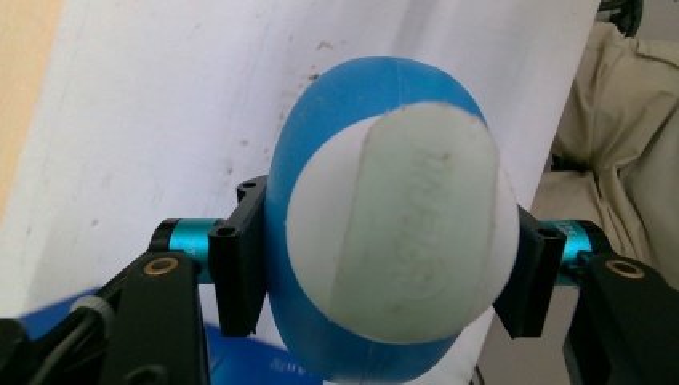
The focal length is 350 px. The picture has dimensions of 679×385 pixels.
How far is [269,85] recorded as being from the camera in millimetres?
339

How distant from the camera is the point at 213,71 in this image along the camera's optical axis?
1.114 feet

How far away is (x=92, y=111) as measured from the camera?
1.118ft

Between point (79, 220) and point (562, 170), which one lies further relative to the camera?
point (562, 170)

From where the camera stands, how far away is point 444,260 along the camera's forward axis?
2.53 inches

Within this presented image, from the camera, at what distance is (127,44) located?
13.39 inches

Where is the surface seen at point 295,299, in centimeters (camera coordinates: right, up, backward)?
(-1.1, -2.7, -8.6)

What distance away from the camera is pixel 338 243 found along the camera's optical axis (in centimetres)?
6.5

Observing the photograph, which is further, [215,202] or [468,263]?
[215,202]

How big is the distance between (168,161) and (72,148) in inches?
3.84

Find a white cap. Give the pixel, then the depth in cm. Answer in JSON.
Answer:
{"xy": [391, 233], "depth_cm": 6.3}

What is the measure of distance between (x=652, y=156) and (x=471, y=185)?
1.726ft

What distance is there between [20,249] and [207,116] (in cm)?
23.0

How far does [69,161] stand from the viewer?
34.2cm

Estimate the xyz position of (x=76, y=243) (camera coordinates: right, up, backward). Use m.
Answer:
(-0.261, -0.051, -0.342)

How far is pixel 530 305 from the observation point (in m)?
0.084

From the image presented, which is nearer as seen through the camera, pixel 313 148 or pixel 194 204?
pixel 313 148

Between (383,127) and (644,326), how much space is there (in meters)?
0.055
